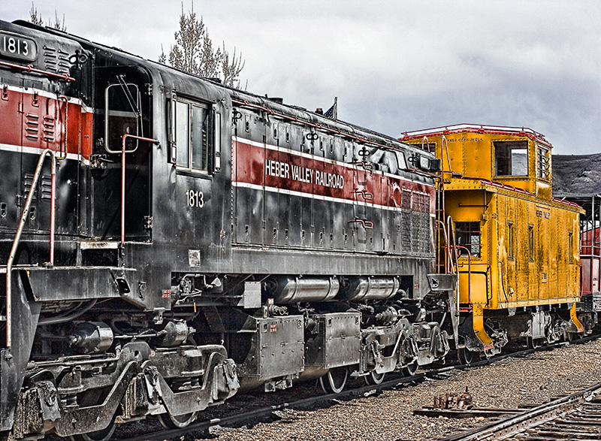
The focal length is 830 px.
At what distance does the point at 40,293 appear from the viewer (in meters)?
6.72

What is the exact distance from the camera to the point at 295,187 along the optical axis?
36.1 ft

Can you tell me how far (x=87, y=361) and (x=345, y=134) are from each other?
6351 millimetres

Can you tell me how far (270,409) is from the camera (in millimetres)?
10508

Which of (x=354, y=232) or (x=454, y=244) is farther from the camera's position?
(x=454, y=244)

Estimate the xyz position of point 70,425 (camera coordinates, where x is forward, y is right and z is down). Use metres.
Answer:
(7.13, -1.97, 1.75)

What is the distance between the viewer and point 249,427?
9.70 metres

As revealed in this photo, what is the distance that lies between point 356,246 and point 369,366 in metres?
1.77

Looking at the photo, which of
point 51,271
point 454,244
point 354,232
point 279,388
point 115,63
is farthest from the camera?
point 454,244

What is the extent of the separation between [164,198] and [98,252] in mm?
838

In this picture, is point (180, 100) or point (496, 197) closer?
point (180, 100)

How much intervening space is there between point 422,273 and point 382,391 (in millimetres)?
2315

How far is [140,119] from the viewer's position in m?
8.07

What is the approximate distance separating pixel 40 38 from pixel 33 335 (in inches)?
109

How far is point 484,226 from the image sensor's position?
16.9 metres

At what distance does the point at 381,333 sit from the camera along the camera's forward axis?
496 inches

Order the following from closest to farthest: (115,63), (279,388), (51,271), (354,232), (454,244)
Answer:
(51,271) < (115,63) < (279,388) < (354,232) < (454,244)

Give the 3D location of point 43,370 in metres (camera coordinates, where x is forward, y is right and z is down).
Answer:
(6.87, -2.11, 1.23)

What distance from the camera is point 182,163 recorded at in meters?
8.47

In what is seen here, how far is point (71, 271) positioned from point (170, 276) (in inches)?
53.2

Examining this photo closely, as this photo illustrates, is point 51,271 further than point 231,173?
No

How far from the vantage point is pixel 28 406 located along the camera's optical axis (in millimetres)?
6703

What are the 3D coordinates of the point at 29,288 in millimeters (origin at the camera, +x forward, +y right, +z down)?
(6625, -2149, 536)
